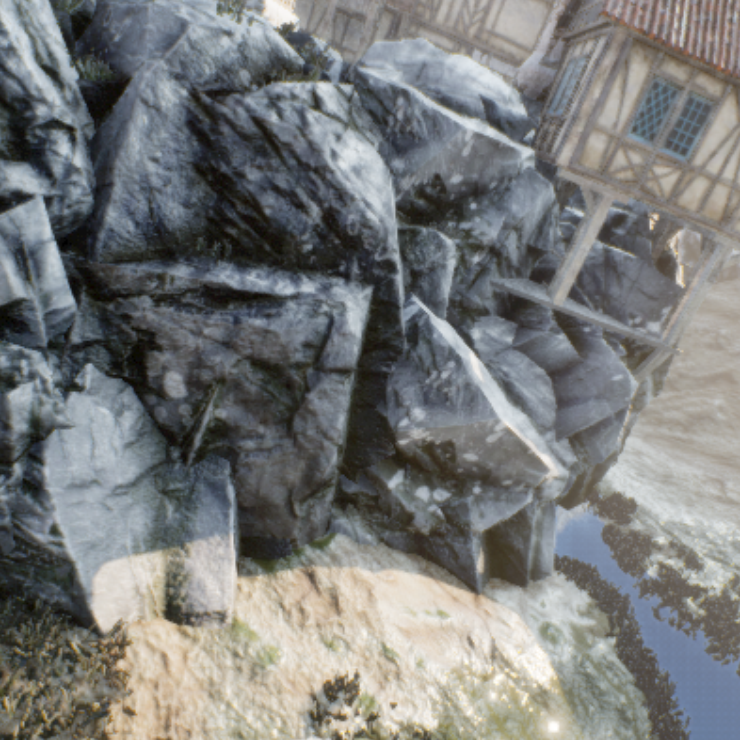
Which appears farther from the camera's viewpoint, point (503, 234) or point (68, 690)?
point (503, 234)

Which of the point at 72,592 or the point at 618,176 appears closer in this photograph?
the point at 72,592

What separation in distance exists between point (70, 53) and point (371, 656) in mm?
9976

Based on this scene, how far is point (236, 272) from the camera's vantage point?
9.34 m

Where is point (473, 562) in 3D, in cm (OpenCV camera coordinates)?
(227, 408, 1300)

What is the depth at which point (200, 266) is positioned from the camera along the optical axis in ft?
29.9

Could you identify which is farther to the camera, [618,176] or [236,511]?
[618,176]

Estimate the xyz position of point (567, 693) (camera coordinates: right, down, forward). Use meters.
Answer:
(3.93, 6.34, 11.90)

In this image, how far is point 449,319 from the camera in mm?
14298

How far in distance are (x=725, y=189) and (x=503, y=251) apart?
529cm

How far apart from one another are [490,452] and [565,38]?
11182 millimetres

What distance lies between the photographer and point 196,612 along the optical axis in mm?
8953

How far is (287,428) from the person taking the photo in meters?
9.88

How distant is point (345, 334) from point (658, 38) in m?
8.98

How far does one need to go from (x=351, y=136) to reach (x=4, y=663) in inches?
348

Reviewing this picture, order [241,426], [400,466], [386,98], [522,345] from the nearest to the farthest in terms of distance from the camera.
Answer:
[241,426]
[386,98]
[400,466]
[522,345]

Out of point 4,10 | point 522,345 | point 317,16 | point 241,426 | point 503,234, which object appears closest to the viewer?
point 4,10

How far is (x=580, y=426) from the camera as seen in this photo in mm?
14636

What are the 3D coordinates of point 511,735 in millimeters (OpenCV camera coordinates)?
(2403, 6077, 10238)

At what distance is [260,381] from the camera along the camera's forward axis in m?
9.50

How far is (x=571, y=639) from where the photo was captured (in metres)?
13.1

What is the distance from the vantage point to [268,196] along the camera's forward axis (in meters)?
9.68

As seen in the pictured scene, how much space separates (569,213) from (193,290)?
45.4 ft
